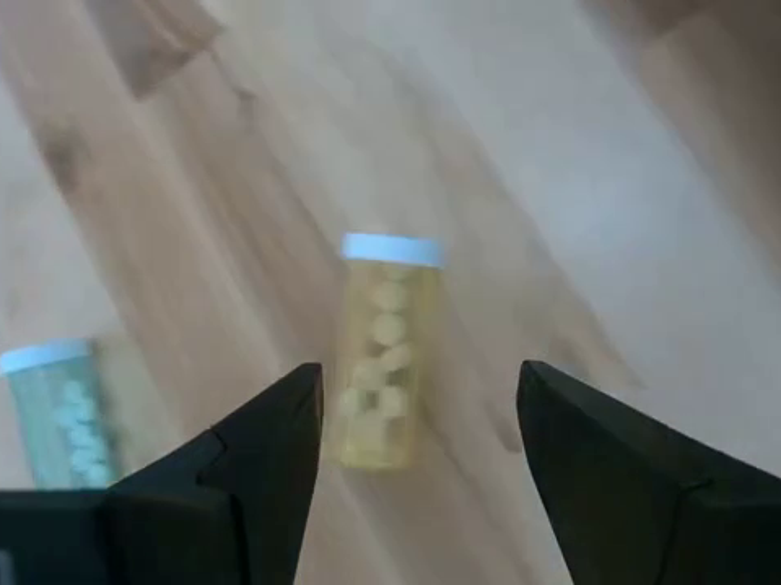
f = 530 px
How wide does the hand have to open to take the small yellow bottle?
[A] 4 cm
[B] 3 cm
B
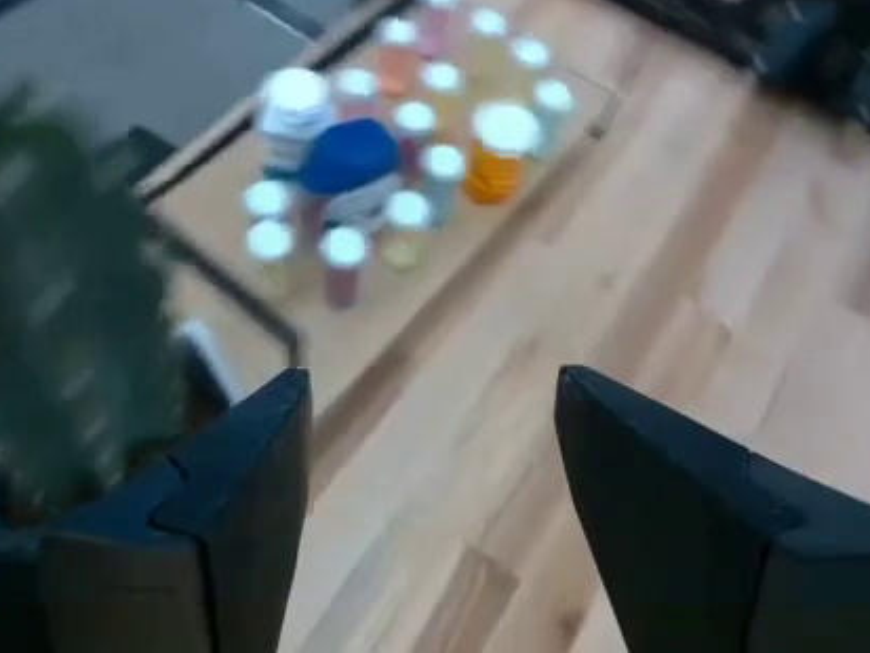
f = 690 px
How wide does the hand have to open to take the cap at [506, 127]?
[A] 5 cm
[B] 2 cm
A
